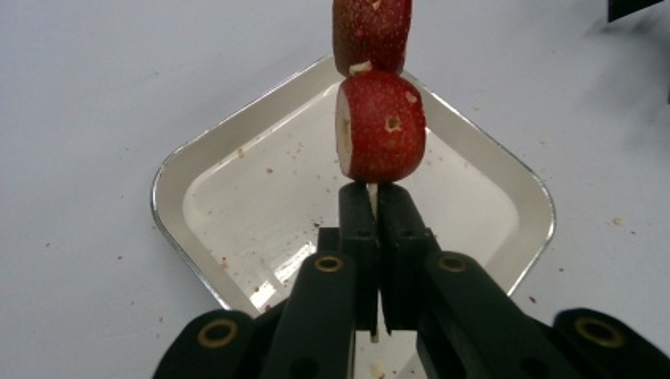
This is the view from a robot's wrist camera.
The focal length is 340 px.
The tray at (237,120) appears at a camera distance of 17.2cm.
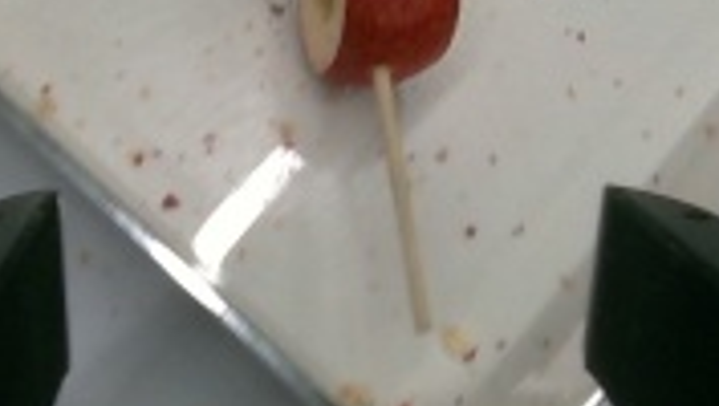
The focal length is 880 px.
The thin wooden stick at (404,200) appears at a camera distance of 15.1cm.
